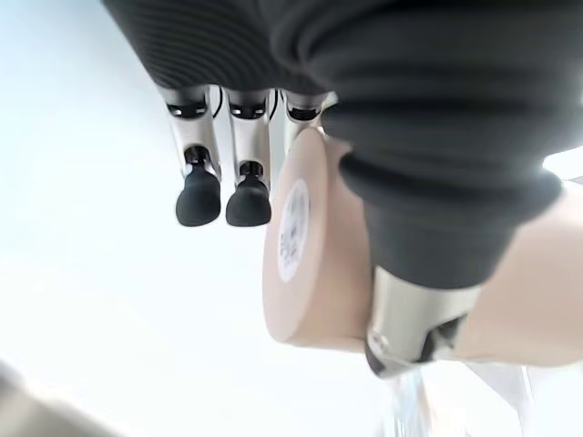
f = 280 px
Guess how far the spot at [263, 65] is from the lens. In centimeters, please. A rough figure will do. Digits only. 8
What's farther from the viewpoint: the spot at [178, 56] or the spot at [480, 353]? spot at [480, 353]
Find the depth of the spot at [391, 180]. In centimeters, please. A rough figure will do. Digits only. 6
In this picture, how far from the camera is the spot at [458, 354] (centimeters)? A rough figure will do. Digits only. 11
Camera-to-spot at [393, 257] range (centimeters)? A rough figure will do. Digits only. 7
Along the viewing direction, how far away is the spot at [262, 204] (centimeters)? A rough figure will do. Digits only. 13
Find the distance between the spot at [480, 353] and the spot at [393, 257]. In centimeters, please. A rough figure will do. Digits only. 7
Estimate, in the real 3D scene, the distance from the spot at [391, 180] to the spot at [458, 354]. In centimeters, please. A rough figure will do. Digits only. 9
